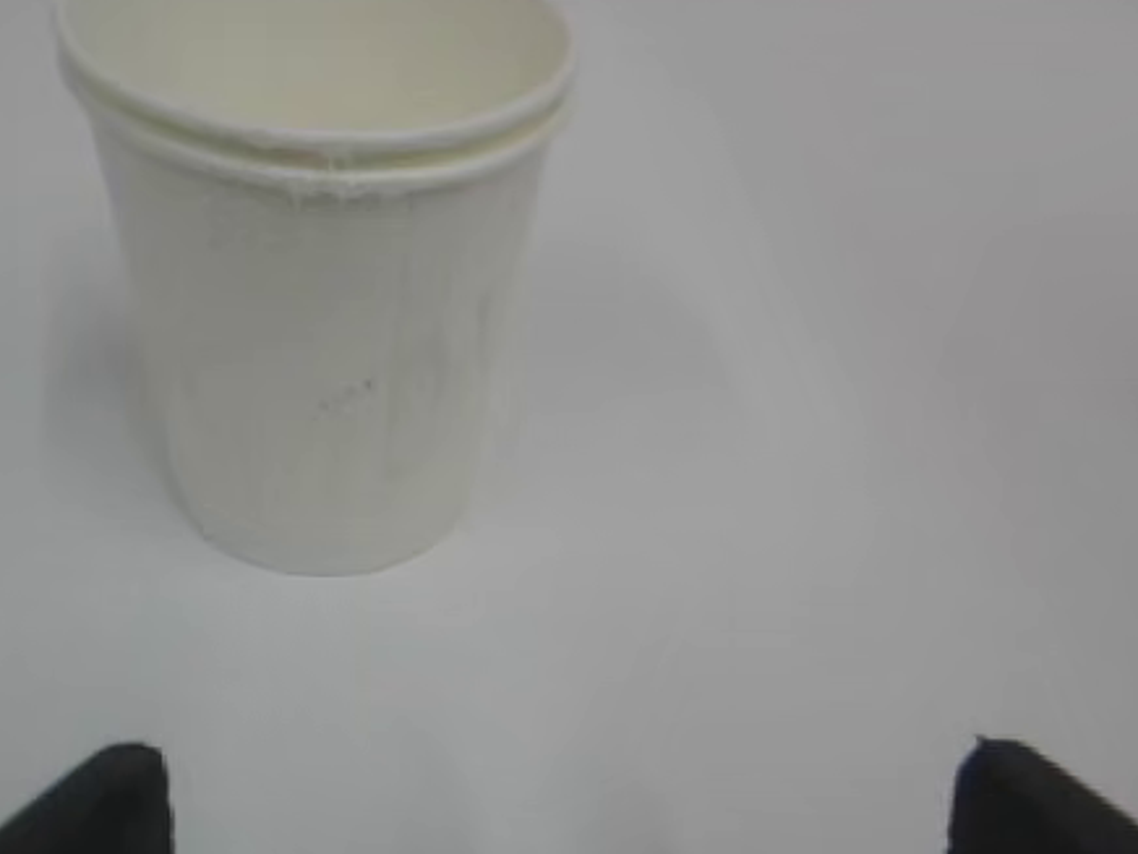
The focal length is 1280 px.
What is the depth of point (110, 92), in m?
0.165
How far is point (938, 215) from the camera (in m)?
0.332
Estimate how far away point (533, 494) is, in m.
0.236
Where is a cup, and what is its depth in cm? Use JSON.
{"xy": [314, 262], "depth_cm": 17.2}
